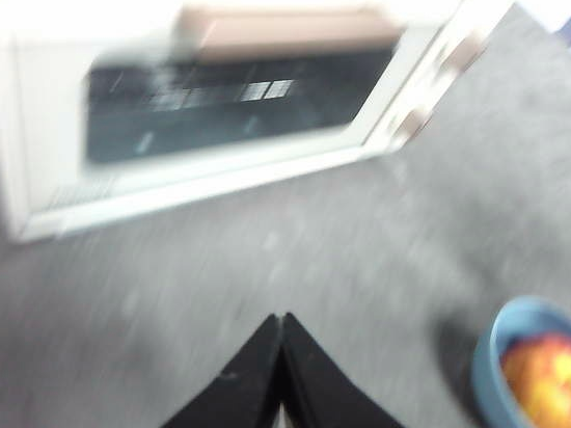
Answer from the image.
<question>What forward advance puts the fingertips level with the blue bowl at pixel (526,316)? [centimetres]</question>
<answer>Approx. 23.6 centimetres.</answer>
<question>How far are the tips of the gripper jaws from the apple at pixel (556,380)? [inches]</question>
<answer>It's 12.3 inches.</answer>
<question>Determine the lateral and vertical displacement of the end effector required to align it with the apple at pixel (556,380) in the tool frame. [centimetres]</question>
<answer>The alignment correction needed for the apple at pixel (556,380) in the gripper frame is 19.9 centimetres to the right and 16.4 centimetres down.</answer>
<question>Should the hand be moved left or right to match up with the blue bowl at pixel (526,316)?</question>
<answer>Looks like right.</answer>
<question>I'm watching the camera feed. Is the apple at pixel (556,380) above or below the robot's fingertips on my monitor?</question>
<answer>In the image, the apple at pixel (556,380) is below the robot's fingertips.</answer>
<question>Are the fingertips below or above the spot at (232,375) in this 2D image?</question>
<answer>In the 2D image, the fingertips are above the spot at (232,375).</answer>
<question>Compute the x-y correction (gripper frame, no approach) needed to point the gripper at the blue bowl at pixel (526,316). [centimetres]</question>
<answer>Shift 20.4 centimetres to the right and 14.9 centimetres down.</answer>
